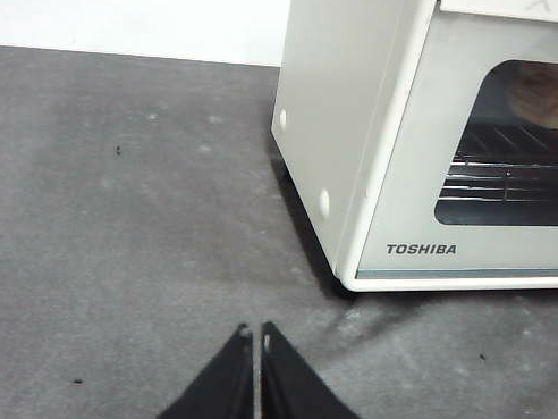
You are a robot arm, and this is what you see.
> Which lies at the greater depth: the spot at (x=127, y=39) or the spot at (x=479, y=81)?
The spot at (x=127, y=39)
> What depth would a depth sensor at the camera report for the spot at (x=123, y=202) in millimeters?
376 millimetres
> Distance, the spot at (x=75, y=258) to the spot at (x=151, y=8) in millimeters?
434 millimetres
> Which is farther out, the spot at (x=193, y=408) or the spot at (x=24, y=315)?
The spot at (x=24, y=315)
